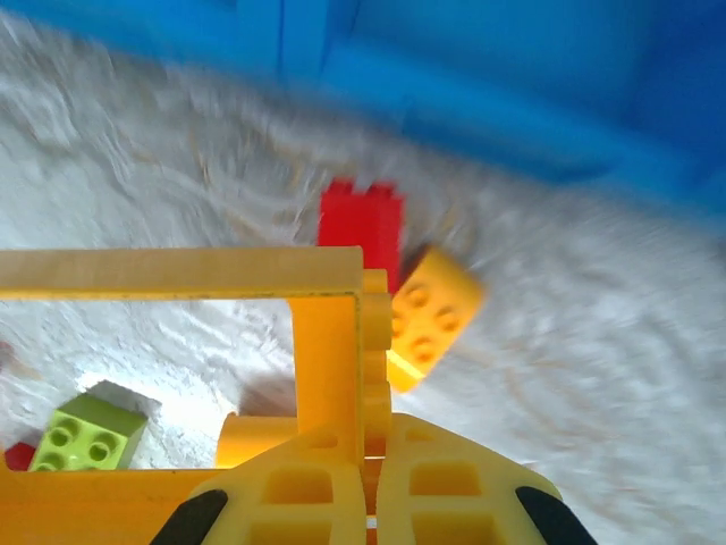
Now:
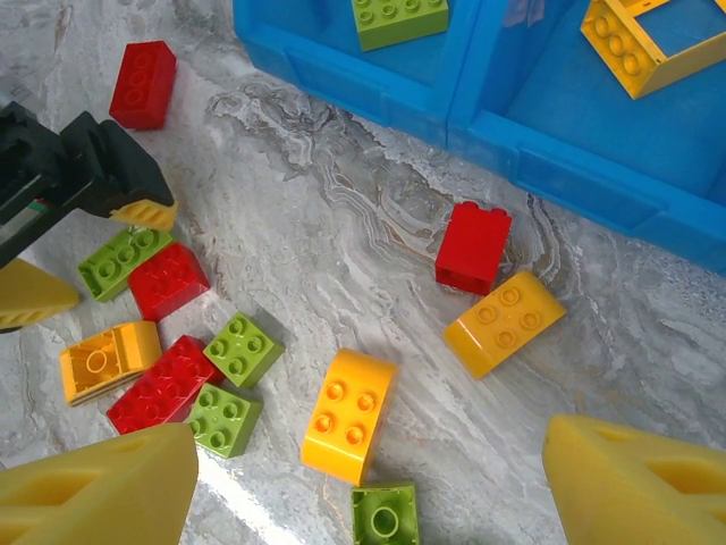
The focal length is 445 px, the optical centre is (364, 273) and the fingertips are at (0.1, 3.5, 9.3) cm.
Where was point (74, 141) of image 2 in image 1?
out of view
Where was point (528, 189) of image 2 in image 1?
[416, 137]
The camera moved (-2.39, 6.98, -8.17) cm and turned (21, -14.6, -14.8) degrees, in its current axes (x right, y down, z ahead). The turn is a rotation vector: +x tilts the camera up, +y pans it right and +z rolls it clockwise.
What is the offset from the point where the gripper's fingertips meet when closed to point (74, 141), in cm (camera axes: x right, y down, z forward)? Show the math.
Same point in image 1: out of view, so can't triangulate
Estimated depth ≈ 21.8 cm
Right of the camera ≈ -14.4 cm
Down from the camera ≈ -6.5 cm
From the fingertips = (right, down, depth) − fingertips = (-14.4, -6.5, 21.8) − (0.1, 3.5, 9.3) = (-14.5, -10.0, 12.5) cm
Would closing now pinch that exact spot? no
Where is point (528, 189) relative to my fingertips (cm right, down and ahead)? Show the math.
Same point in image 1: (416, 137)
Lens distortion: small
Corrected for the turn = (416, 137) rotated by (-21, 14.6, 14.8) degrees = (547, 333)
Parallax in y = 333 − 189 = 144 px
Pixels from centre = 333 − 273 = 60 px
Depth = (focal length × move down − pixels from centre × move ahead) ÷ parallax = (445 × 6.98 − 60 × (-8.17)) ÷ 144 = (3106.1 − (-490.2)) ÷ 144 = 3596.3 ÷ 144 = 25.0 cm
Right of the camera = (x − centre x) × depth ÷ focal length = (528 − 364) × 25.0 ÷ 445 = 9.2 cm
Down from the camera = (y − centre y) × depth ÷ focal length = (189 − 273) × 25.0 ÷ 445 = -4.7 cm
From the fingertips = (right, down, depth) − fingertips = (9.2, -4.7, 25.0) − (0.1, 3.5, 9.3) = (9.1, -8.2, 15.7) cm
Would closing now pinch that exact spot? no
